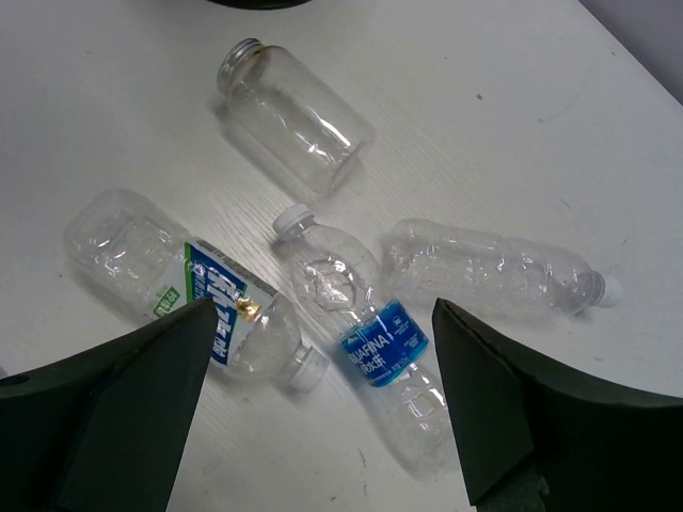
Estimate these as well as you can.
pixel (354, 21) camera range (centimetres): 43
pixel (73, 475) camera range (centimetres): 7
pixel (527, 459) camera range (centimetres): 8
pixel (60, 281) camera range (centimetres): 31
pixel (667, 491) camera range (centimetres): 5
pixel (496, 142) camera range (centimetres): 43
